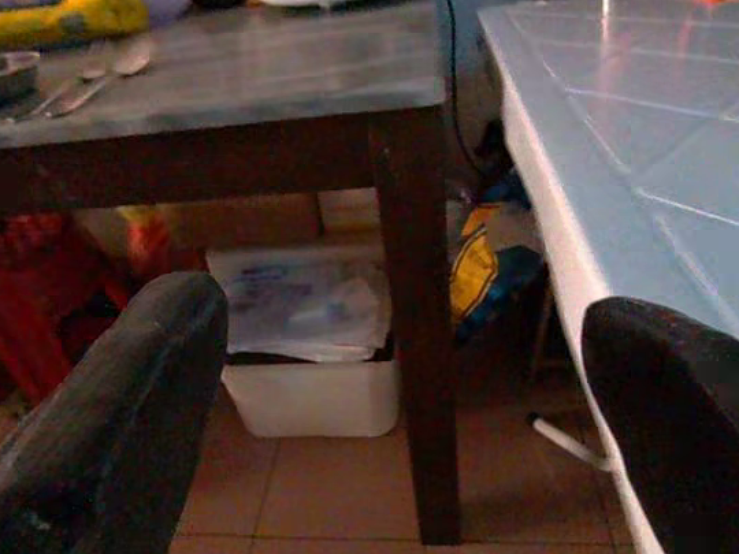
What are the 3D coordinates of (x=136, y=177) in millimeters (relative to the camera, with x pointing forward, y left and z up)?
(499, 210, 90)

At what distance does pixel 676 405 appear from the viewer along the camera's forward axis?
7.4 cm

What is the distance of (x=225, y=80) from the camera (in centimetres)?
50.3

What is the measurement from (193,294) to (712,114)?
0.318m

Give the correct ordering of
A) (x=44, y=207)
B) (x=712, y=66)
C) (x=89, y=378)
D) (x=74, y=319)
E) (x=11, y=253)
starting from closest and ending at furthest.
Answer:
1. (x=89, y=378)
2. (x=712, y=66)
3. (x=44, y=207)
4. (x=11, y=253)
5. (x=74, y=319)

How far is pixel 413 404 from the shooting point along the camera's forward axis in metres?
0.661

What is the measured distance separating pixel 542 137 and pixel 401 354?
1.162 ft

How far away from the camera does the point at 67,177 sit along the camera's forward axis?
1.670ft

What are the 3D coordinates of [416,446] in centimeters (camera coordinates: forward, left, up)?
(71.0, -6.0, -21.6)

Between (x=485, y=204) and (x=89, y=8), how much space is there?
2.020 feet

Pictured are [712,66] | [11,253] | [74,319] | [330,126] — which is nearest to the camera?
[712,66]

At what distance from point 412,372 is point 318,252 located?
0.449m

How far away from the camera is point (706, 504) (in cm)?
6.9

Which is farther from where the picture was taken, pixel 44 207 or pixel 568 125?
pixel 44 207

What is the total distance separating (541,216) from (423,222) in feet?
0.782

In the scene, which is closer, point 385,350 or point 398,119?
point 398,119

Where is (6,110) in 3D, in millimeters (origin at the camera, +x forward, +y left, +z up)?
(519, 341, 157)

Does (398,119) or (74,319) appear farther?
(74,319)

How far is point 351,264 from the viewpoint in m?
1.024

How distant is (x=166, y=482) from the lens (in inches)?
2.86

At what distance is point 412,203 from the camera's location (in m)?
0.495

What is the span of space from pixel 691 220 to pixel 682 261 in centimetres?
3.2

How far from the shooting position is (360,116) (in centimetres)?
44.2
